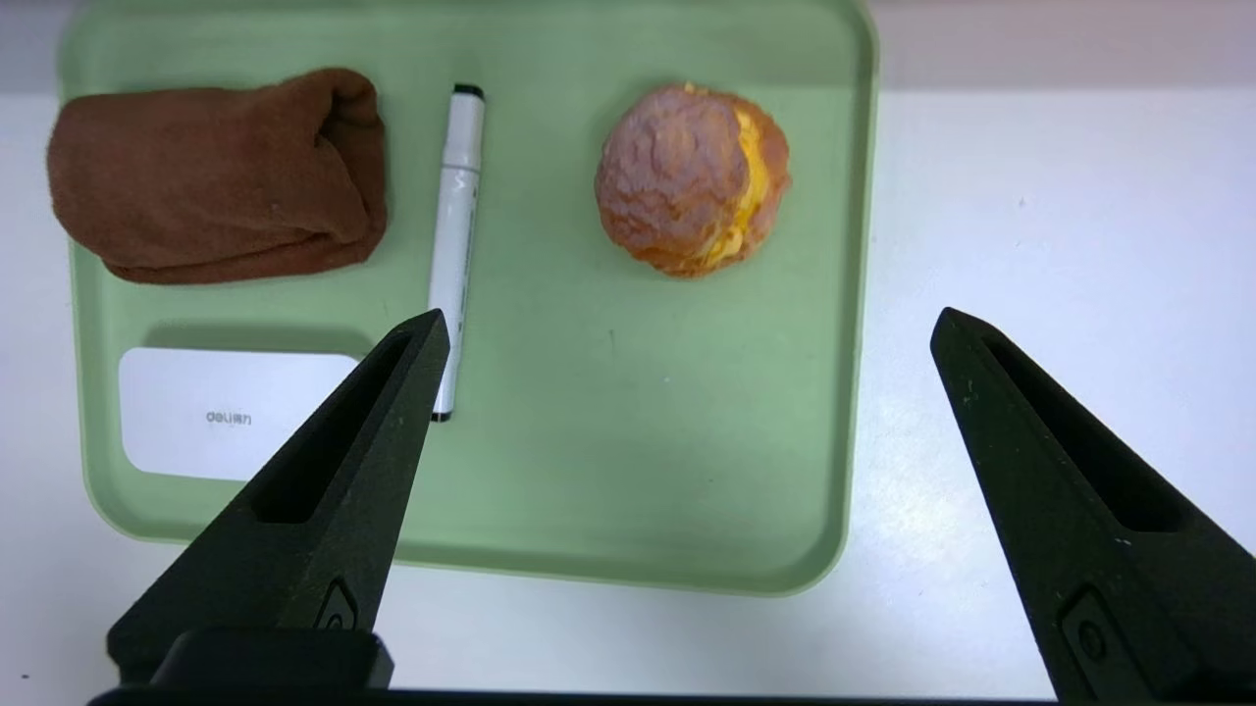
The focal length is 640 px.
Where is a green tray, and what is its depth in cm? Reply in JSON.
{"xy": [687, 472], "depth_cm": 29.3}
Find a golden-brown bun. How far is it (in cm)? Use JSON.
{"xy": [693, 178], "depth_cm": 22.4}
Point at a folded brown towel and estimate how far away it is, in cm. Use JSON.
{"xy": [216, 176], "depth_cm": 24.0}
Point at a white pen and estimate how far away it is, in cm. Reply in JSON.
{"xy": [457, 225], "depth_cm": 28.3}
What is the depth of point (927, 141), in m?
0.27
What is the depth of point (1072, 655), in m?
0.08
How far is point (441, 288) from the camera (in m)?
0.29
